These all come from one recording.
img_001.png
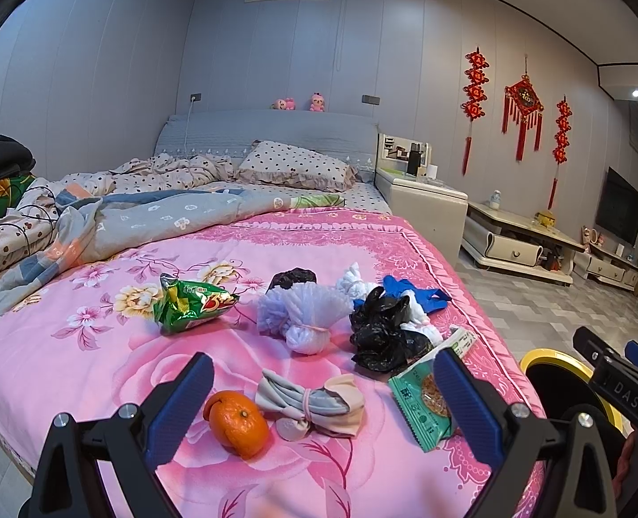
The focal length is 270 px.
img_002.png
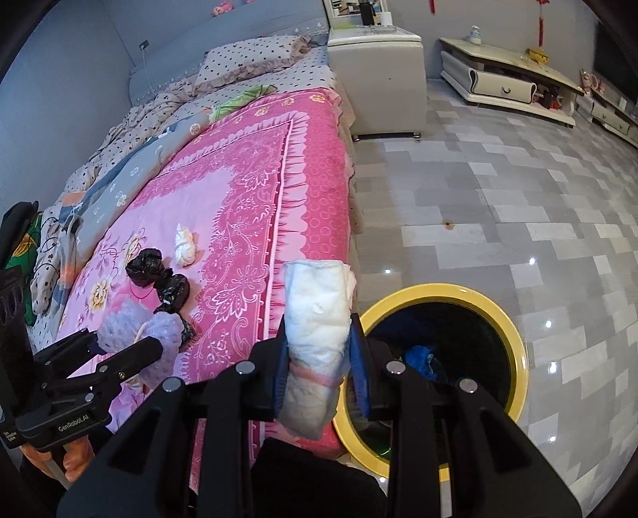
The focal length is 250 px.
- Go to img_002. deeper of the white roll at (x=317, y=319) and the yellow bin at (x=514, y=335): The yellow bin.
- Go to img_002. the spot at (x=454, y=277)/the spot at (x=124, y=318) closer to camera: The spot at (x=124, y=318).
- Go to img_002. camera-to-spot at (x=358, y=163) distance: 4 ft.
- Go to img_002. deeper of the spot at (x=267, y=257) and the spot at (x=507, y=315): The spot at (x=507, y=315).
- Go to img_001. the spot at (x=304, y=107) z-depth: 7 ft.
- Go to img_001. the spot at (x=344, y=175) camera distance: 6 ft.
